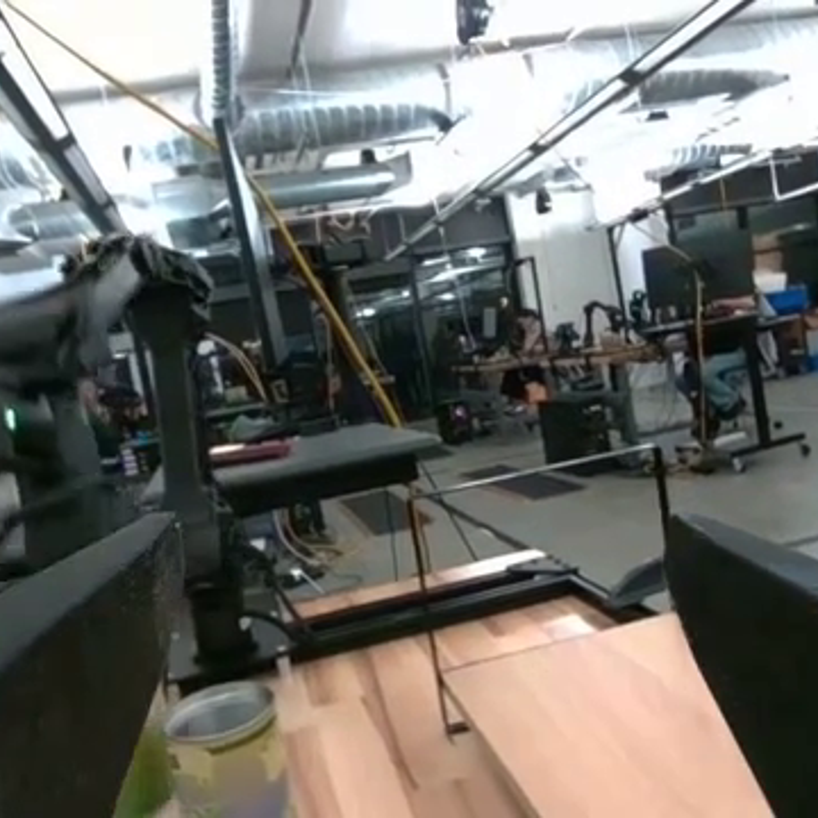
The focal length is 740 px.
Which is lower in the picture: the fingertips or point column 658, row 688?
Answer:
In the picture, point column 658, row 688 appears lower than the fingertips.
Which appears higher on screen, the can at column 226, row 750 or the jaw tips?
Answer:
The jaw tips are higher in the photo.
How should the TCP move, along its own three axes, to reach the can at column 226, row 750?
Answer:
The TCP reaches the can at column 226, row 750 after a tool-frame translation of 8.6 cm left, 25.6 cm down and 21.2 cm forward.
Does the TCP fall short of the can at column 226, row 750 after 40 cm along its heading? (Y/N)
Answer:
N
